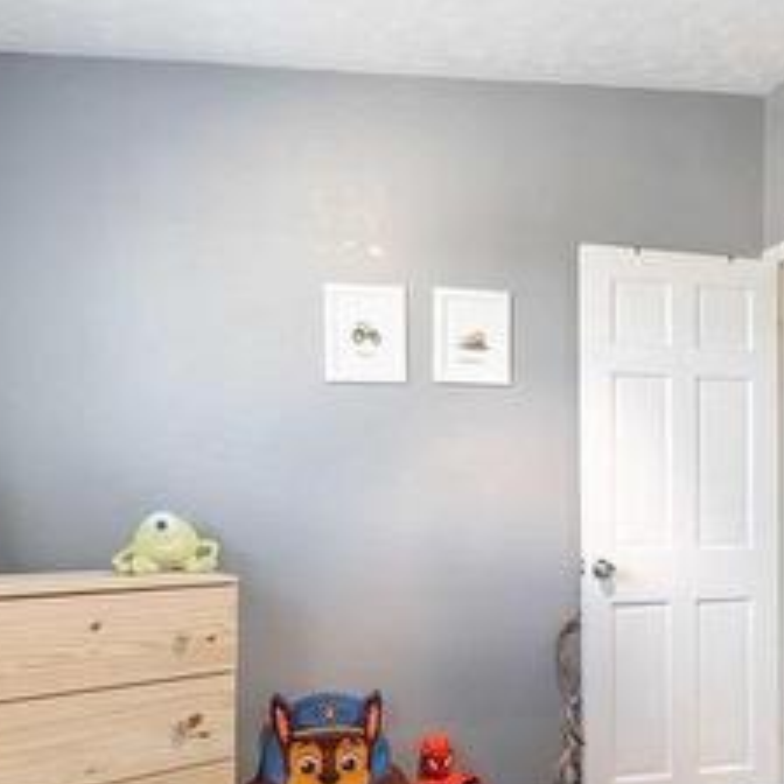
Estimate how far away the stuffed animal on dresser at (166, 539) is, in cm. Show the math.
Edge pixels: (112, 557), (221, 554)
True size ≈ 30.5 cm
Size in pixels = √((221 − 112)² + (557 − 554)²) = 109 px
Focal length ≈ 830 px
Depth = focal length × true size ÷ size in pixels = 830 × 30.5 ÷ 109 = 232.2 cm
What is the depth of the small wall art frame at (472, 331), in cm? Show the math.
Edge pixels: (472, 288), (472, 385)
True size ≈ 32.5 cm
Size in pixels = 385 − 288 = 97 px
Depth = focal length × true size ÷ size in pixels = 830 × 32.5 ÷ 97 = 278.1 cm
